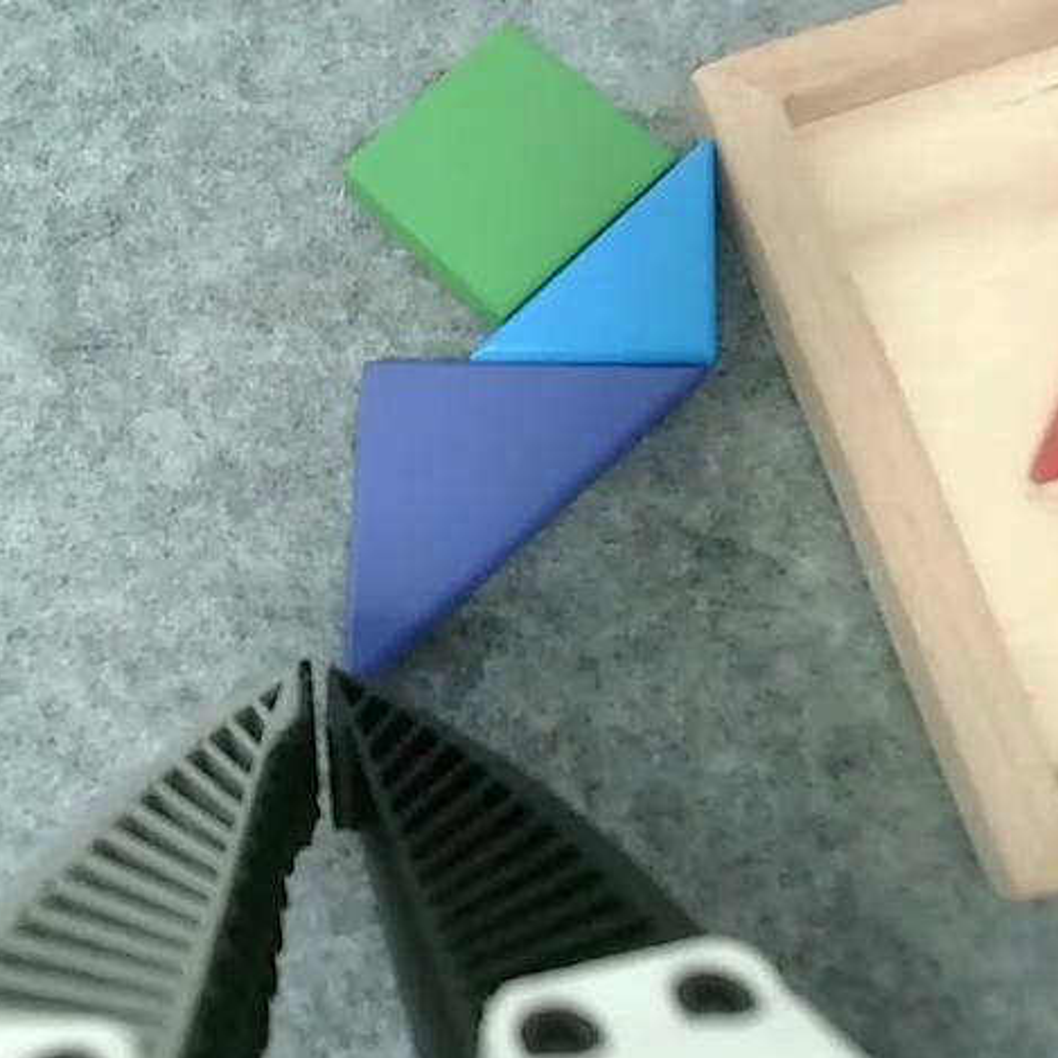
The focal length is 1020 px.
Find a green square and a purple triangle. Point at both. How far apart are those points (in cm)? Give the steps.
Green square: at (510, 159), depth ≈ 14.9 cm
Purple triangle: at (474, 452), depth ≈ 14.0 cm
Difference across the image ≈ 4.4 cm
Depth difference = 14.9 - 14.0 = 0.9 cm
Distance = sqrt(difference across the image^2 + depth difference^2) = sqrt(4.4^2 + 0.9^2) = 4.5 cm
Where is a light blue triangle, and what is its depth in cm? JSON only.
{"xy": [637, 298], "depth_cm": 14.2}
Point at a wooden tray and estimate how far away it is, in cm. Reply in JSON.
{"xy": [937, 163], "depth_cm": 14.8}
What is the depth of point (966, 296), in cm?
14.3
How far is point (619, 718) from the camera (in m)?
0.138
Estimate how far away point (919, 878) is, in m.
0.130
